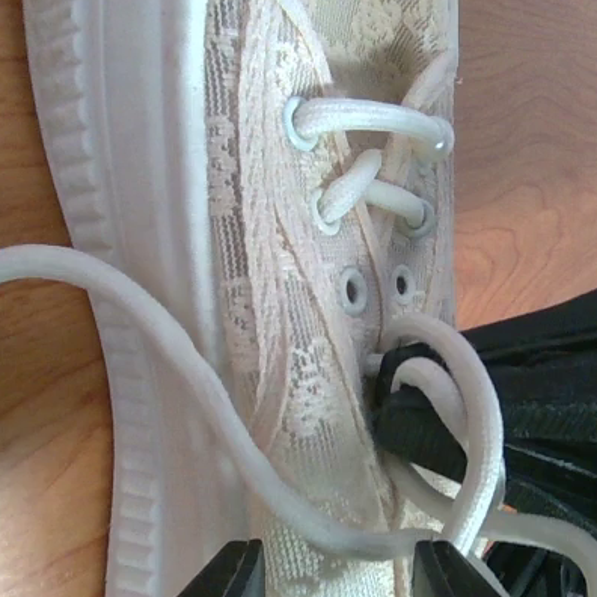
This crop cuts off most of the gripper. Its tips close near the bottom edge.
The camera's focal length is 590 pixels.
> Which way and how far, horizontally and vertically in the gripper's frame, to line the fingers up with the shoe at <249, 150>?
15 mm left, 63 mm up
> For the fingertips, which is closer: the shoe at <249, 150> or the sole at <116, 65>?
the shoe
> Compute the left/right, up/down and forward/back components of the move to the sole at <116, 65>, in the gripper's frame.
36 mm left, 75 mm up, 33 mm forward
